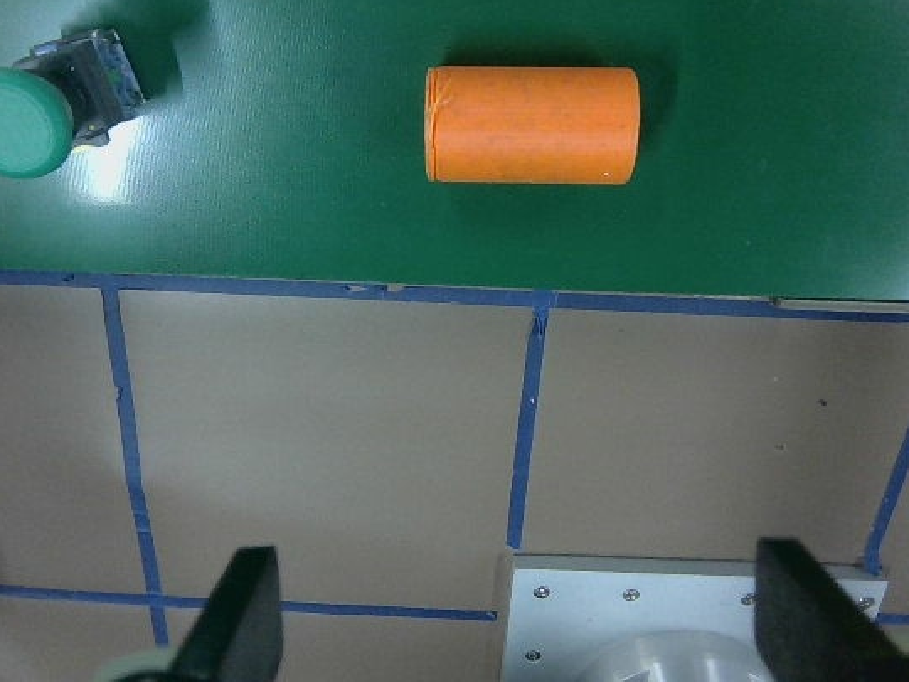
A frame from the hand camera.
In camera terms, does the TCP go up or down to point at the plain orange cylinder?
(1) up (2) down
(1) up
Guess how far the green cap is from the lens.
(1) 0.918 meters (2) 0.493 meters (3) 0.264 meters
(3) 0.264 meters
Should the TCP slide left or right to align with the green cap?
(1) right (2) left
(2) left
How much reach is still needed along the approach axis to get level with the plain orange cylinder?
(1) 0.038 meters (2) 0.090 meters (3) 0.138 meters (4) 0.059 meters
(3) 0.138 meters
